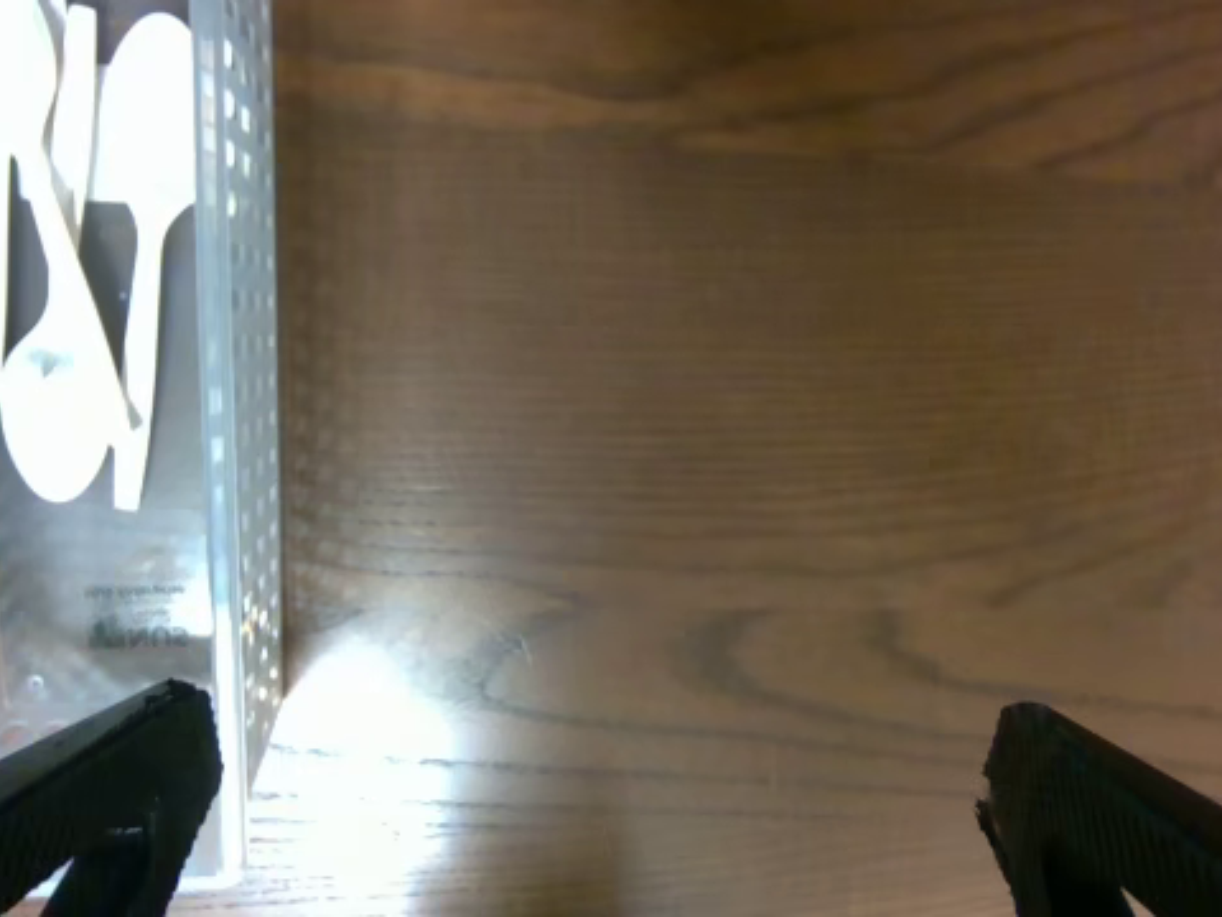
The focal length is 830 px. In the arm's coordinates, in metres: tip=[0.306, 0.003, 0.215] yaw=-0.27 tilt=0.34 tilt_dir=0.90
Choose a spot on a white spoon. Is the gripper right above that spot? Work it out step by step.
White spoon: pixel (148, 92)
Spot straight below the gripper: (518, 475)
Gap right in the picture ≈ -0.124 m
Gap up in the picture ≈ 0.134 m
Picture right, in the arm's axes = (cos(yaw), sin(yaw)) = (cos(-0.27), sin(-0.27)) = (0.964, -0.267)
Picture up, in the arm's axes = (-sin(yaw), cos(yaw)) = (0.267, 0.964)
Move = gap right × picture right + gap up × picture up = -0.124 × (0.964, -0.267) + 0.134 × (0.267, 0.964) = (-0.084, 0.162) m
Target = tip + move = (0.306, 0.003) + (-0.084, 0.162) = (0.222, 0.165) m
Length of the move = √((-0.084)² + 0.162²) = 0.182 m
Lined up (within 0.02 m)? 0.182 ≥ 0.02, so no
